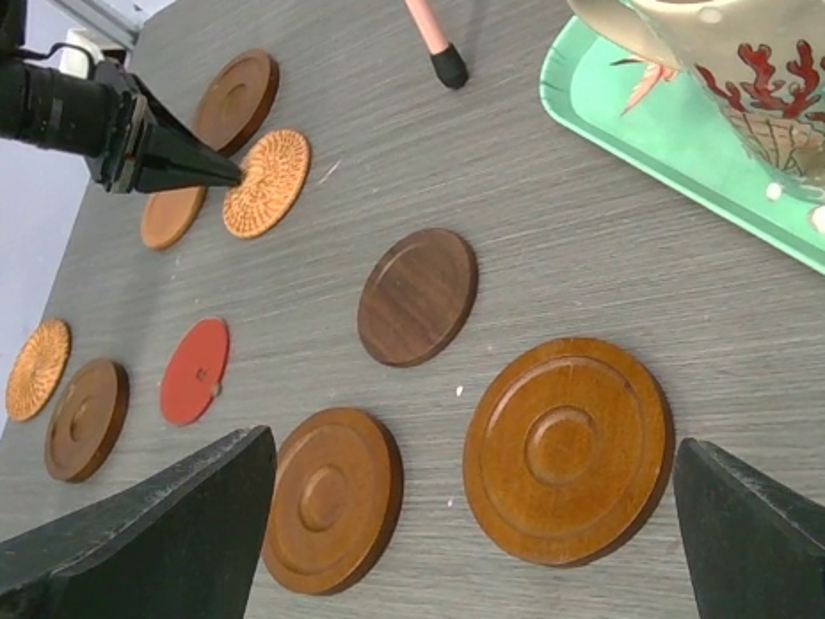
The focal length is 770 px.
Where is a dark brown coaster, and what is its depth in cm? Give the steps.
Pixel: (424, 278)
Opposite edges: (367, 348), (468, 246)
Apparent size = sqrt((468 - 367)^2 + (348 - 246)^2) = 144 px
Real size: about 8.8 cm
Distance = focal length * real size / apparent size = 770 * 8.8 / 144 = 47.1 cm
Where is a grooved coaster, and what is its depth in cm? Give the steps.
Pixel: (569, 429)
Opposite edges: (517, 555), (620, 350)
Apparent size = sqrt((620 - 517)^2 + (555 - 350)^2) = 229 px
Real size: about 10.7 cm
Distance = focal length * real size / apparent size = 770 * 10.7 / 229 = 36.0 cm
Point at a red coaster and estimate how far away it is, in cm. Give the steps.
Pixel: (198, 365)
Opposite edges: (180, 424), (209, 319)
Apparent size = sqrt((209 - 180)^2 + (424 - 319)^2) = 109 px
Real size: about 8.4 cm
Distance = focal length * real size / apparent size = 770 * 8.4 / 109 = 59.3 cm
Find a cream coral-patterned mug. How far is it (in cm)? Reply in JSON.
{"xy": [790, 18], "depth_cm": 22.6}
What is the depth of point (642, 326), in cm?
37.0
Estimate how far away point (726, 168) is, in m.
0.37
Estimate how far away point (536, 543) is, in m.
0.35
